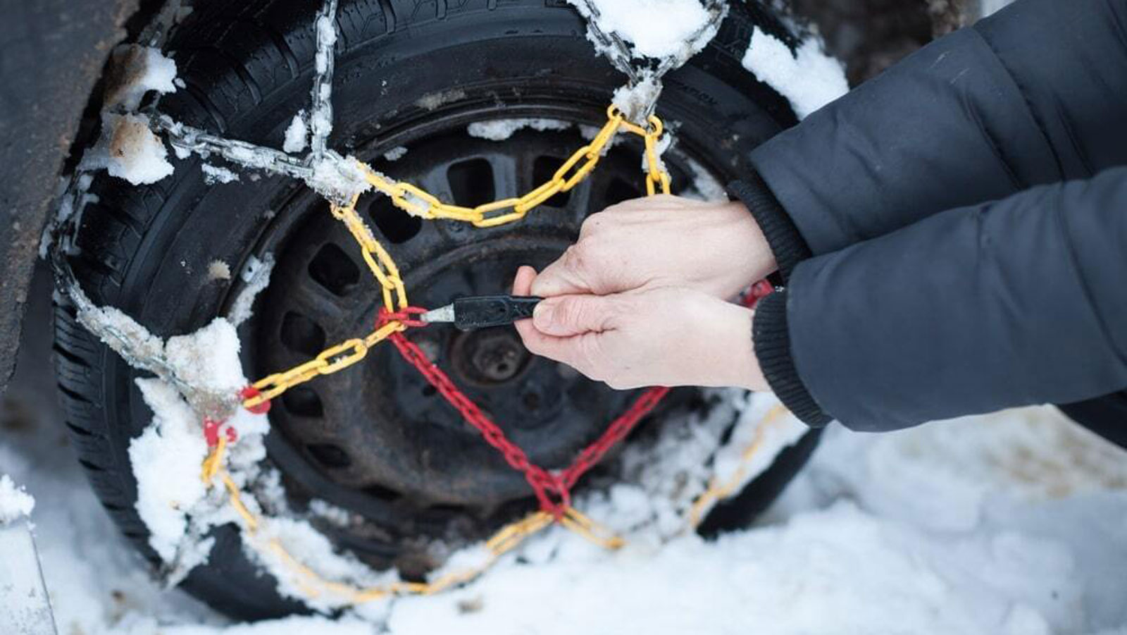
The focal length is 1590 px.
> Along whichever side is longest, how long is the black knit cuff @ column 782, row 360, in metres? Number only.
0.085
